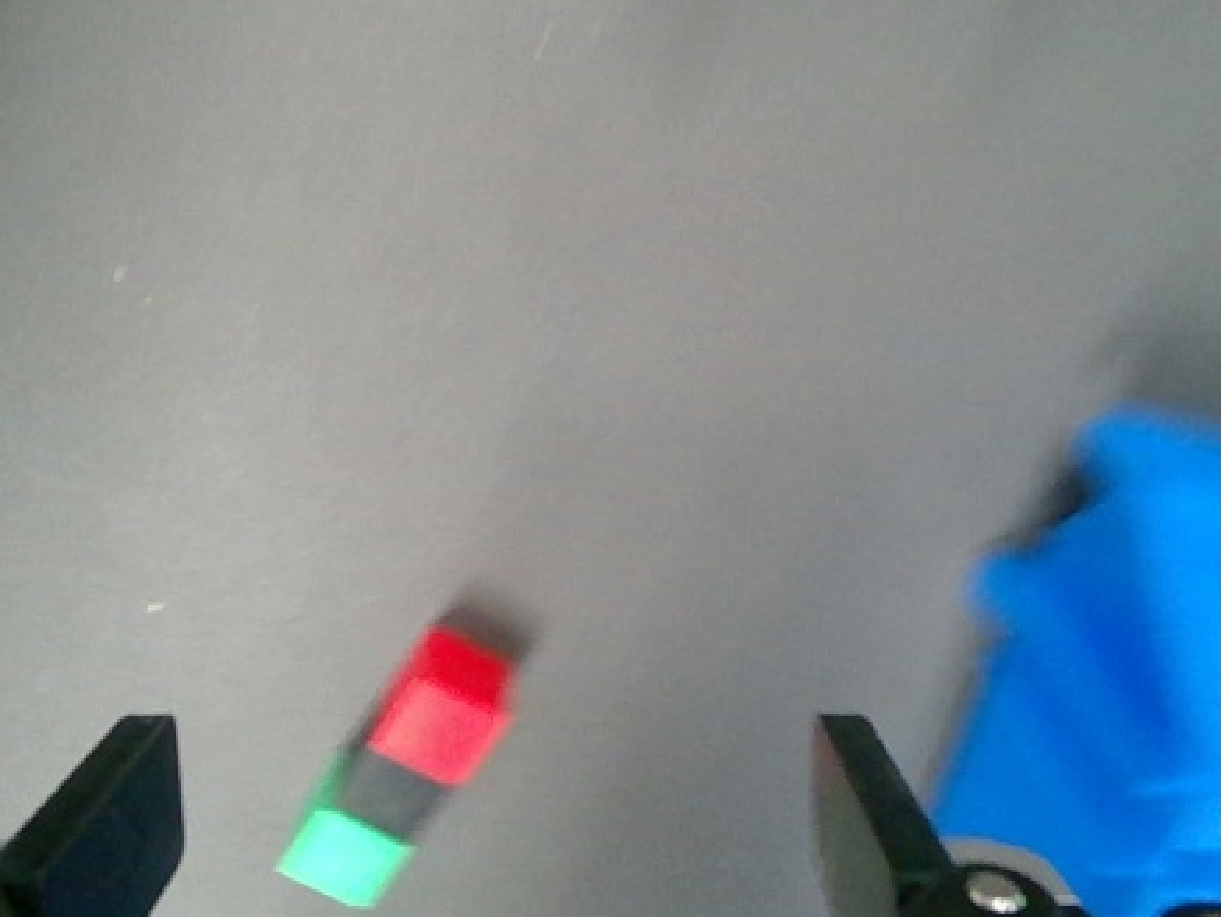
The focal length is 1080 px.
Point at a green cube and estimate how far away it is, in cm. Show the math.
Pixel: (335, 857)
Edge pixels: (306, 818), (400, 869)
Span in the image = √((400 − 306)² + (869 − 818)²) = 107 px
Physical span ≈ 3.9 cm
Depth = focal length × physical span ÷ span in the image = 1080 × 3.9 ÷ 107 = 39.4 cm
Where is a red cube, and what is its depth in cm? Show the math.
Pixel: (447, 706)
Edge pixels: (416, 771), (478, 647)
Span in the image = √((478 − 416)² + (771 − 647)²) = 139 px
Physical span ≈ 4.9 cm
Depth = focal length × physical span ÷ span in the image = 1080 × 4.9 ÷ 139 = 38.1 cm
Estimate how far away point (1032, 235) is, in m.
0.357
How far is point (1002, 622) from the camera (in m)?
0.397
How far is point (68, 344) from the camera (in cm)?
37.0
